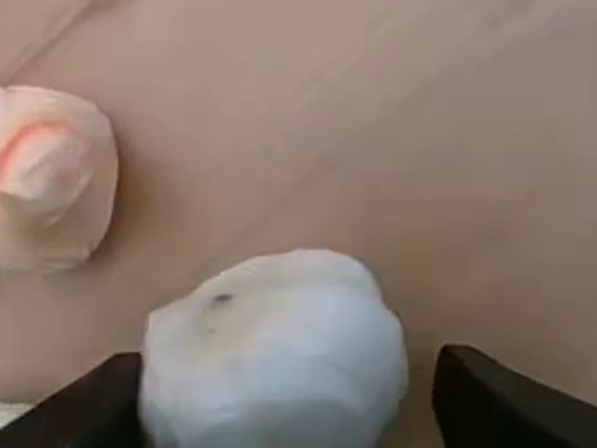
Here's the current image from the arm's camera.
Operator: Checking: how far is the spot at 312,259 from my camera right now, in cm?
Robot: I'd estimate 10.1 cm.
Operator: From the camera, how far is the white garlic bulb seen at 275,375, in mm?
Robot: Around 87 mm.
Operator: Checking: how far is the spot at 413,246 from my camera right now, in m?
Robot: It's 0.108 m away.
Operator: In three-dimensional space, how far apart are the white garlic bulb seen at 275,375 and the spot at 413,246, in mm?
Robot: It's about 32 mm.
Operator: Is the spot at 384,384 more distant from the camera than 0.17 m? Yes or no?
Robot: No
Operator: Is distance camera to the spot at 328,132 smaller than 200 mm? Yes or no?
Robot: Yes
